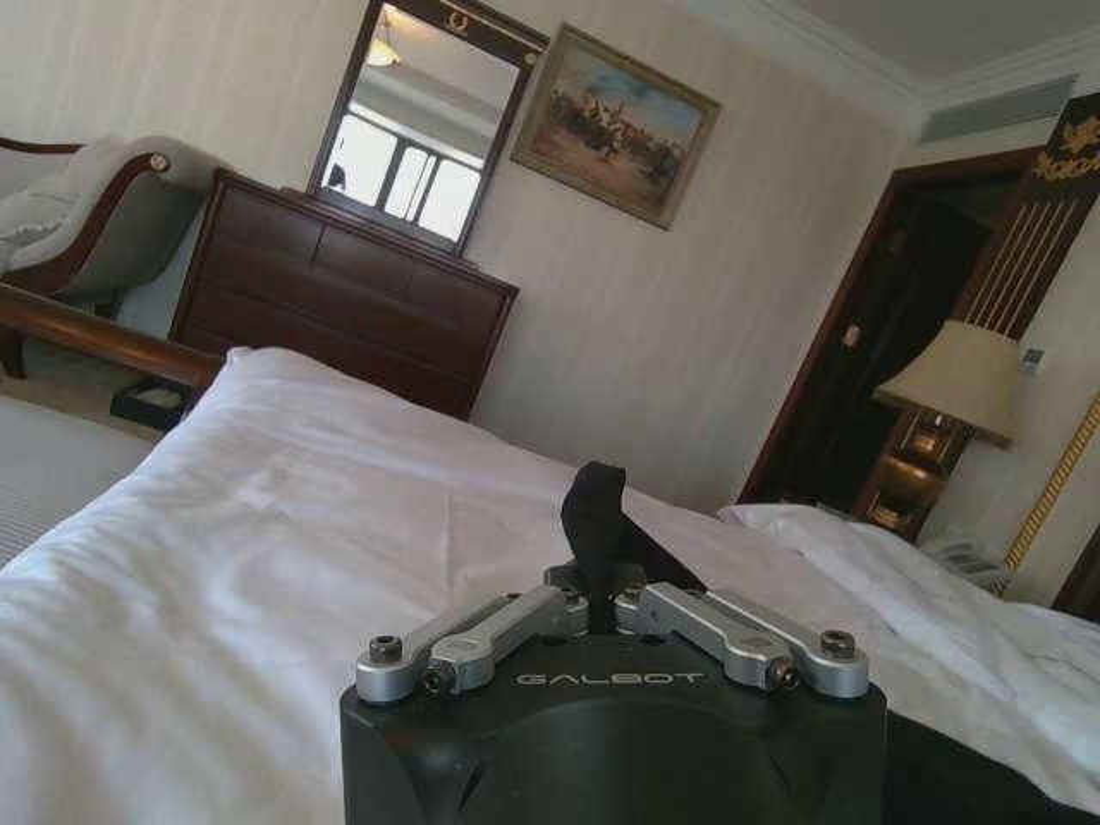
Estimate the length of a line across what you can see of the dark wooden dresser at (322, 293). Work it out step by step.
Physical size ≈ 113.3 cm
Edge pixels: (195, 254), (495, 347)
Size in the image = √((495 - 195)² + (347 - 254)²) = 314 px
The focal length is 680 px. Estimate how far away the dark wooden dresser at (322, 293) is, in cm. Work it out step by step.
Distance from the camera = focal length · physical size / size in the image = 680 · 113.3 / 314 = 245.4 cm
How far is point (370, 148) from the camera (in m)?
2.827
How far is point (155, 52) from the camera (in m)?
2.641
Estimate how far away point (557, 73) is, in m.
2.909
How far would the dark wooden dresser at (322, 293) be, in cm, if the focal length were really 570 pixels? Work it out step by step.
Distance from the camera = focal length · physical size / size in the image = 570 · 113.3 / 314 = 205.7 cm
